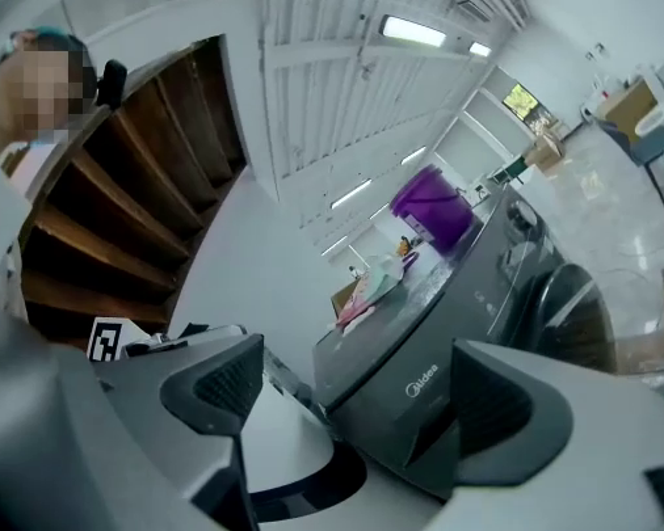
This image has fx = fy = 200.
**Distance of the logo located at (424, 379) relative to point (368, 304)?
(a) 0.311 meters (b) 0.153 meters (c) 0.633 meters**
a

**How much greater is the camera distance to point (356, 315) than to point (399, 399)?
(a) 0.180 meters (b) 0.340 meters**
b

**Range to the logo located at (424, 379)?
(a) 0.197 meters (b) 0.104 meters**
a

**Give me the depth of point (344, 315).
(a) 0.571 meters (b) 1.228 meters**
a

**If I'm looking through this camera, how far away is point (358, 144)?
(a) 1.681 meters (b) 3.093 meters**
b

